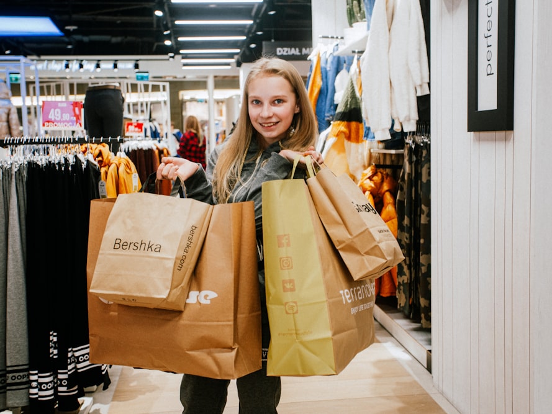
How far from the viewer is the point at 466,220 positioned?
7.39 ft

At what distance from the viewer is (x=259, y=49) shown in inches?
400

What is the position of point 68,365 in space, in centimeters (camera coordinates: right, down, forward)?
(-89, 68, 217)

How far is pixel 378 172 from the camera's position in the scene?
12.0ft

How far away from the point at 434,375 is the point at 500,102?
1.51m

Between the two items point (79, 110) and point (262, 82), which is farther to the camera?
point (79, 110)

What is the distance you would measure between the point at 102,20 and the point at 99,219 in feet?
39.6

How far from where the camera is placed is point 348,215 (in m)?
1.30

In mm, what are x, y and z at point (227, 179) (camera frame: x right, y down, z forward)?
(-159, -91, 1658)

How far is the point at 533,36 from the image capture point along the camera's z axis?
5.54 feet

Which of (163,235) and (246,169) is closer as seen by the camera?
(163,235)

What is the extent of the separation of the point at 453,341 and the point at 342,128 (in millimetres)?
1785

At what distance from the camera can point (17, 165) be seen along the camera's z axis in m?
2.18

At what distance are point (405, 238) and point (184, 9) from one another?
8.95 meters

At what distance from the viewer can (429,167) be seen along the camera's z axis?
2924 millimetres

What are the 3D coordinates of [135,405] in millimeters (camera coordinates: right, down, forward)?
(-715, 1012, 2584)

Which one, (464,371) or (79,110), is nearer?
(464,371)

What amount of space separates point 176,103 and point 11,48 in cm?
503

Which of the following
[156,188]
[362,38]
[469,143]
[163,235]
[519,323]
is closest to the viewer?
[163,235]

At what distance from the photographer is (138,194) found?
1.32m

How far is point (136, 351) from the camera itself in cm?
133

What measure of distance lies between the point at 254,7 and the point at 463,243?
8.63 meters

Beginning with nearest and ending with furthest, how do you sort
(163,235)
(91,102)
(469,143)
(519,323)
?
(163,235)
(519,323)
(469,143)
(91,102)
